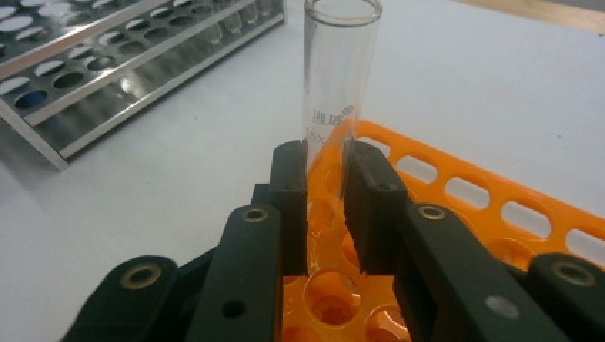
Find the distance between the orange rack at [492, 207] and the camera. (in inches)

4.8

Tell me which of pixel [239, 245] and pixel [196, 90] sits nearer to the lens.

pixel [239, 245]

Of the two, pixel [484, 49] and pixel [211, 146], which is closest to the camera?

pixel [211, 146]

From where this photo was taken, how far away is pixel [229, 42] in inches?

10.8

